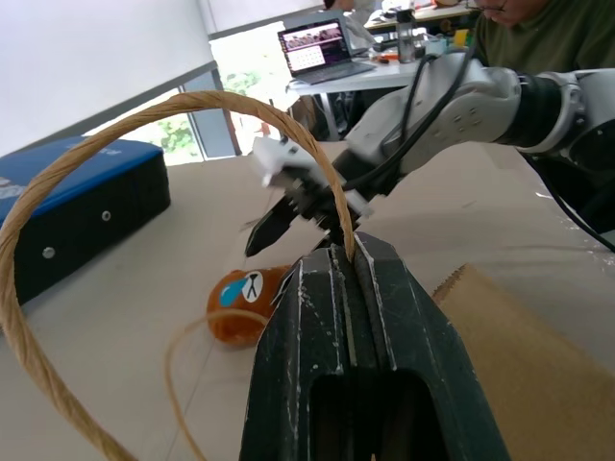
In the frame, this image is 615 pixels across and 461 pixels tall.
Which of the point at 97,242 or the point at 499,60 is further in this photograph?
the point at 499,60

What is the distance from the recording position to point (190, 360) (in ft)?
1.10

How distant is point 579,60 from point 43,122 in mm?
1151

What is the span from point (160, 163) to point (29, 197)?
0.53 metres

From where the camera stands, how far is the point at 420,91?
0.958 ft

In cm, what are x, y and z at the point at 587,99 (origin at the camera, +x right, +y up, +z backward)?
(21.8, 10.4, -29.5)

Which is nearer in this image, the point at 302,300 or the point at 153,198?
the point at 302,300

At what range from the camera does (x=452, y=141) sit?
30.3 cm

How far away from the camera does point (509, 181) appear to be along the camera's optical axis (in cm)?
48.3

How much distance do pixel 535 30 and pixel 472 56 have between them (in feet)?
2.44

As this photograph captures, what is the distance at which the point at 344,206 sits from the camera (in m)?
0.10

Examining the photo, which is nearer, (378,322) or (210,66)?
(378,322)

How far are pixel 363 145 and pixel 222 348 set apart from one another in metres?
0.22

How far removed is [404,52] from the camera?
1.38 m

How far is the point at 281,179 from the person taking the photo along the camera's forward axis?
28.2 cm

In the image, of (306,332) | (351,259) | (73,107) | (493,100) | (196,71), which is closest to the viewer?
(306,332)

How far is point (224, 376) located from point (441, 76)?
0.966 ft

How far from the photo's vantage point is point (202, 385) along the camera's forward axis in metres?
0.31

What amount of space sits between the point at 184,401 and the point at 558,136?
1.200 feet

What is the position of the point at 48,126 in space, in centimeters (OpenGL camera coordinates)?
(-56.0, 22.7, -80.9)

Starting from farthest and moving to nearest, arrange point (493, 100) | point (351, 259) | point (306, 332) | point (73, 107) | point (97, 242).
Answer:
point (73, 107) → point (97, 242) → point (493, 100) → point (351, 259) → point (306, 332)

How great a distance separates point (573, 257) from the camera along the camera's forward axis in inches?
13.78

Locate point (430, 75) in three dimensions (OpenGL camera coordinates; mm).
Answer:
(94, 121, -292)
